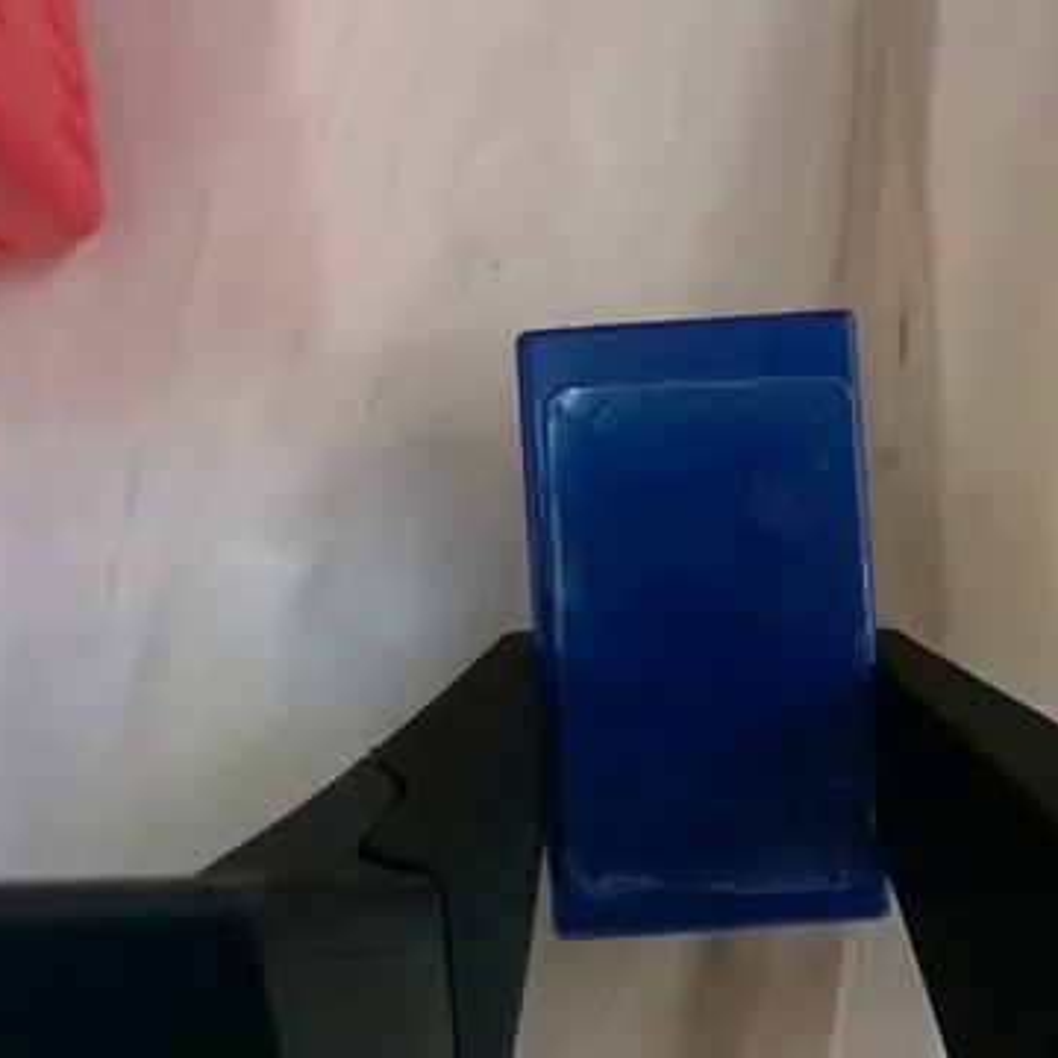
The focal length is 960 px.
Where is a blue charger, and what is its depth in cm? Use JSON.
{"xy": [689, 415], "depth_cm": 9.4}
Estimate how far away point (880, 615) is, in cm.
12.1
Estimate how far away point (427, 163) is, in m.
0.125
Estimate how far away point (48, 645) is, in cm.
11.3
